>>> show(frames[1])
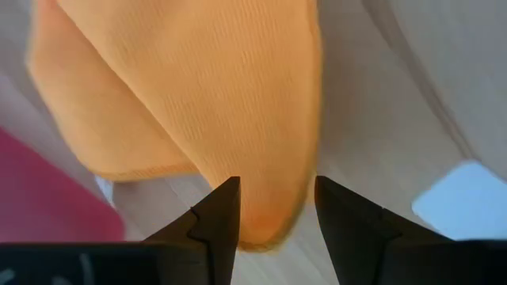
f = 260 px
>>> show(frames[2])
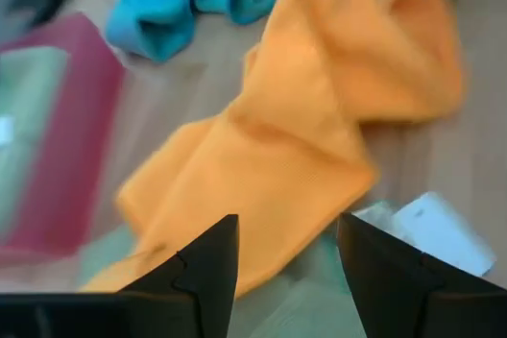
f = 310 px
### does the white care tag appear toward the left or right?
Right

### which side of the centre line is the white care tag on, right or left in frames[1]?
Right

